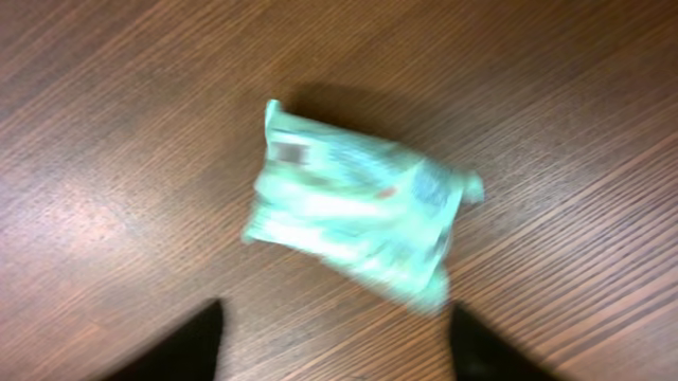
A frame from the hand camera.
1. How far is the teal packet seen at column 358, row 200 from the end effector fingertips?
about 109 mm
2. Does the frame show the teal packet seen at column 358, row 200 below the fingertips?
no
